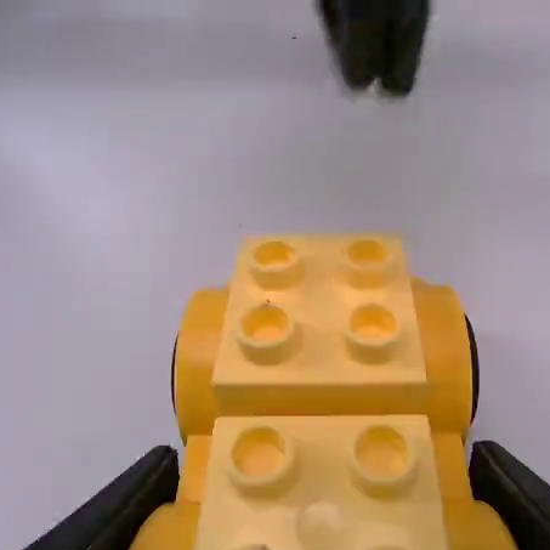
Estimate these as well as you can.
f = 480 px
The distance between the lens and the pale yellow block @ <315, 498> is 2.5 inches.
